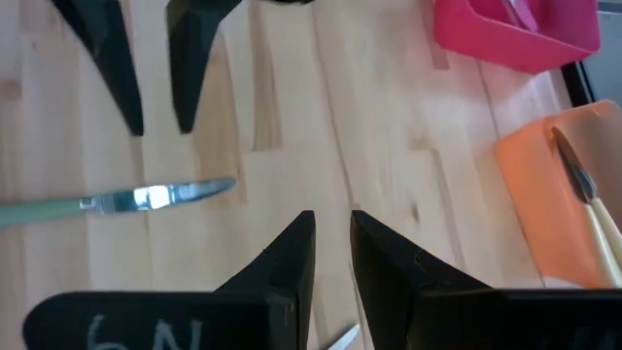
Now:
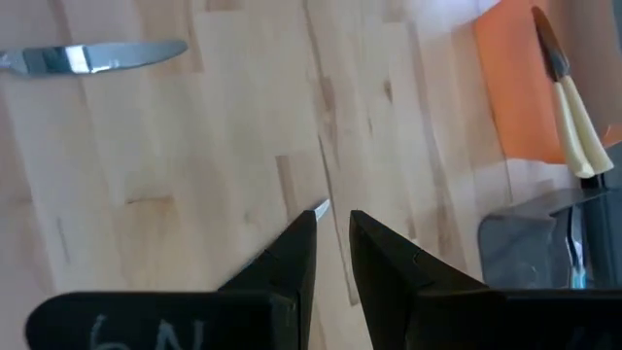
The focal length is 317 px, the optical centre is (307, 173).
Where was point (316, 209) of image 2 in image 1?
[346, 333]
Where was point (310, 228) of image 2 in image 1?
on the gripper
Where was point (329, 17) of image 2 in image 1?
[359, 150]
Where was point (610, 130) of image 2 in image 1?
out of view
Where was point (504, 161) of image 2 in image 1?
[541, 280]
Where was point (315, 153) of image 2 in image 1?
[346, 276]
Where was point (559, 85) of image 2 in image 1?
[589, 207]
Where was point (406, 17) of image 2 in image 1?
[430, 144]
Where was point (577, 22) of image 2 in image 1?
[598, 145]
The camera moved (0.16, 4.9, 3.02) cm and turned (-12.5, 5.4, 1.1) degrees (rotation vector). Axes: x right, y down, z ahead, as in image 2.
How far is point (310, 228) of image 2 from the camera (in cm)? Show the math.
In image 1: it moves with the camera, so can't triangulate
Depth ≈ 8.8 cm
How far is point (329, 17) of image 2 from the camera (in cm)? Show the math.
In image 1: (359, 150)
Lens distortion: small
Without the rotation = (359, 150) rotated by (12.5, -5.4, -1.1) degrees = (329, 78)
Parallax in y = 78 - 17 = 61 px
Pixels from centre = 78 - 173 = -95 px
Depth = (focal length × move down - pixels from centre × move ahead) / parallax = (317 × 4.9 - (-95) × 3.02) / 61 = (1553.3 - (-286.9)) / 61 = 1840.2 / 61 = 30.2 cm
